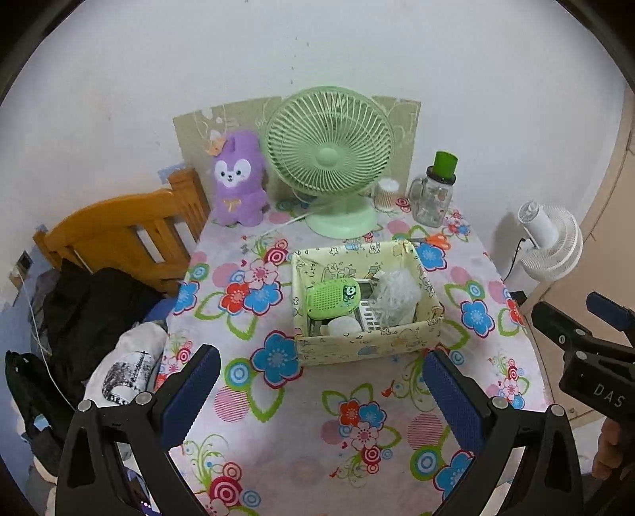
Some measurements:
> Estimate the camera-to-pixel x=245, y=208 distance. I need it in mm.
532 mm
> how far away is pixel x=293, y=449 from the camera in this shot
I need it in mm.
276 mm
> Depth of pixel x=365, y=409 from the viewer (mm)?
312 mm
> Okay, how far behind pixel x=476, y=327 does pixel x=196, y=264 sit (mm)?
117 mm
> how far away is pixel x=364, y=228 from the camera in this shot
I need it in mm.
543 mm
